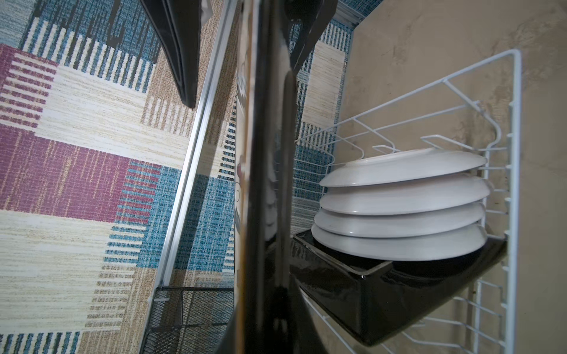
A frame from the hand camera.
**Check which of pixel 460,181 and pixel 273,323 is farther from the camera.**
pixel 460,181

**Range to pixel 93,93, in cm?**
41.6 centimeters

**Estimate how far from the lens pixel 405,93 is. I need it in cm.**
40.2 centimeters

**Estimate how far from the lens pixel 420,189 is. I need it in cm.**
19.2 centimeters

